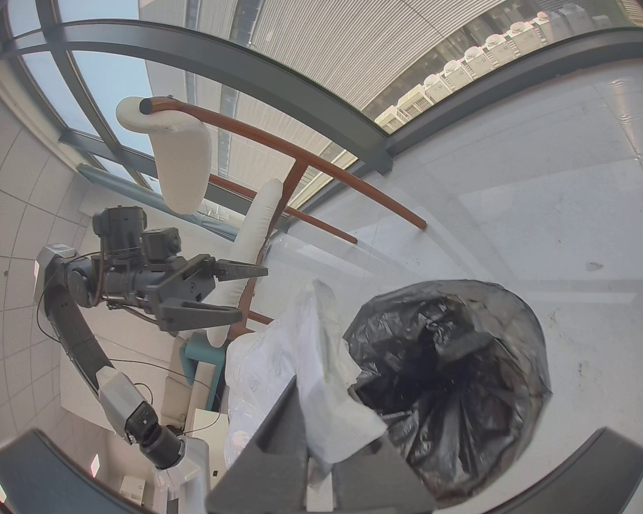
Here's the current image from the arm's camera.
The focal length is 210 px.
Pixel (316, 246) is at a depth of 1250mm.
The distance between the lens and pixel (333, 102) is 734mm.
Of pixel (391, 107) and pixel (192, 112), the one with the larger depth is pixel (391, 107).
The picture puts pixel (422, 183) at a depth of 635mm.
